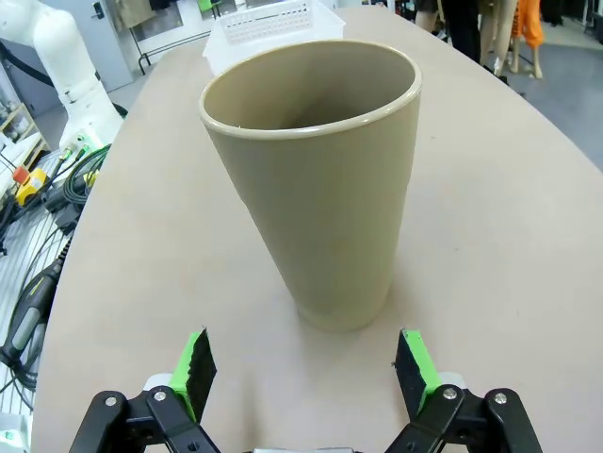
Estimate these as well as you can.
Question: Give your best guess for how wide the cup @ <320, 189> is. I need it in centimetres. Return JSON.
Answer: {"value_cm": 7.3}

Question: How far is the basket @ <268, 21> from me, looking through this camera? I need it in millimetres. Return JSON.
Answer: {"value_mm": 624}

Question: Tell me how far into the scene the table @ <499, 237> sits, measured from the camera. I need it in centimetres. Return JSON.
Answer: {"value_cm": 24.2}

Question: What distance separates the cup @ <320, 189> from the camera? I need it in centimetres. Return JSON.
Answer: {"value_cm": 11.4}

